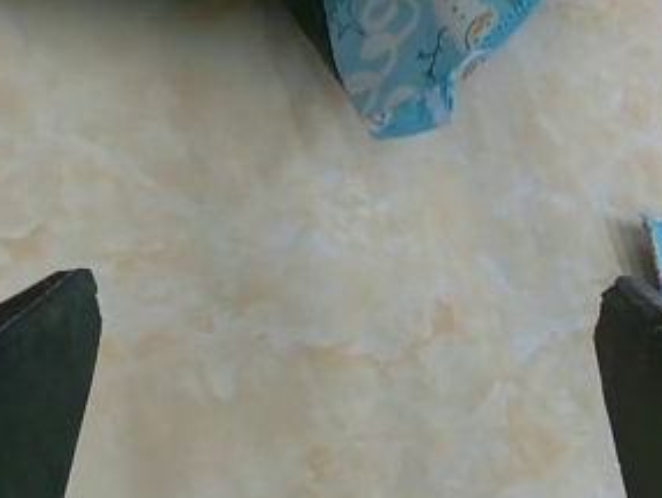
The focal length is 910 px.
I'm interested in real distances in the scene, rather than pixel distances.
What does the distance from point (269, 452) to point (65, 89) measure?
0.188 m

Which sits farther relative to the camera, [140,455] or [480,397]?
[480,397]

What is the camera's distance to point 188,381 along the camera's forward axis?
15.16 inches

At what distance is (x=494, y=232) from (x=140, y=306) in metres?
0.224

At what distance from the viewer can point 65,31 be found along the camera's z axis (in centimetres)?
42.6

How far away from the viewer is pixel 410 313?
1.521ft

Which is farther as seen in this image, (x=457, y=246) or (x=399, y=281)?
(x=457, y=246)

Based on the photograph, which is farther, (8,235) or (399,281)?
(399,281)

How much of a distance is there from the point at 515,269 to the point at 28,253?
27.1 centimetres

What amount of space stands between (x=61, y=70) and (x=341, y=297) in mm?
171

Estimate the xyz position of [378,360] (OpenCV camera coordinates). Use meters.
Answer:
(0.023, 0.053, 0.441)

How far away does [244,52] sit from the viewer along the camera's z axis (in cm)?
48.0

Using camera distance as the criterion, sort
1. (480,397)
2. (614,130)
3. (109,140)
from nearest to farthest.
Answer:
(109,140) < (480,397) < (614,130)

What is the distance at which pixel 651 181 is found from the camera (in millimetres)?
627

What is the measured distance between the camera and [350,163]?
0.486 metres

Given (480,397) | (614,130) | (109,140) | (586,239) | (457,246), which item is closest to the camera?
(109,140)

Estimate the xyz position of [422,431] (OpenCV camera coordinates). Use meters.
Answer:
(0.043, 0.086, 0.436)

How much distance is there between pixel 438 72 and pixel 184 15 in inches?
6.04

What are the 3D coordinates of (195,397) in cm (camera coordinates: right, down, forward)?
(-5.7, 6.1, 38.4)

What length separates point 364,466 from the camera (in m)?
0.413

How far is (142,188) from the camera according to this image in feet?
1.352

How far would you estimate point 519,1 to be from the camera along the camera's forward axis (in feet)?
1.181

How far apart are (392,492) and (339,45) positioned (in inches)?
8.16
